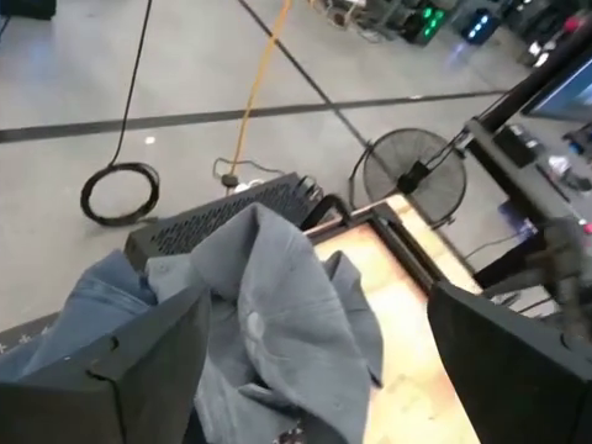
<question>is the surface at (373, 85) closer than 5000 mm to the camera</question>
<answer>yes</answer>
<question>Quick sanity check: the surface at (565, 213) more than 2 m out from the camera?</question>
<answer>no</answer>
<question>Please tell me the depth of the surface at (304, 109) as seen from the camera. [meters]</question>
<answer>2.773 m</answer>
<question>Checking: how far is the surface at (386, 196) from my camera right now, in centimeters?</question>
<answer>222.6 cm</answer>
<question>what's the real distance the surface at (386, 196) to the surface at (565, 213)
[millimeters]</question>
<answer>1212 mm</answer>
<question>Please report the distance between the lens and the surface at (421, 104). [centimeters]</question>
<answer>386.4 cm</answer>
